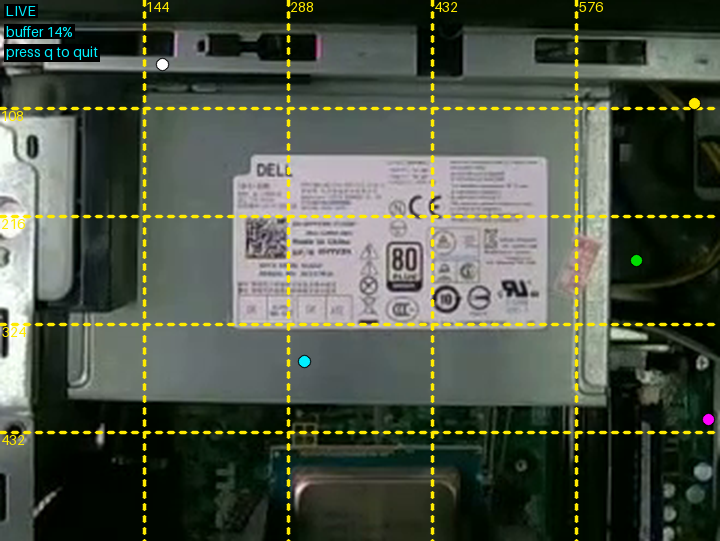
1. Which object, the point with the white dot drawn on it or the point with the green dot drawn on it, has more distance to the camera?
The point with the green dot drawn on it.
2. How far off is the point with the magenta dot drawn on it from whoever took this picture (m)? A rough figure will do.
Roughly 0.37 m.
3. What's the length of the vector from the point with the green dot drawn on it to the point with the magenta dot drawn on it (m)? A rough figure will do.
Roughly 0.07 m.
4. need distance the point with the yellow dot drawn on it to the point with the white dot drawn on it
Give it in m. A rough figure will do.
Roughly 0.13 m.
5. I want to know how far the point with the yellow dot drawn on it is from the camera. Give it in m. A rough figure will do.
Roughly 0.22 m.
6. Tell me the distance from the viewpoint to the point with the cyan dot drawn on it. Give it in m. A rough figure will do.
Roughly 0.22 m.
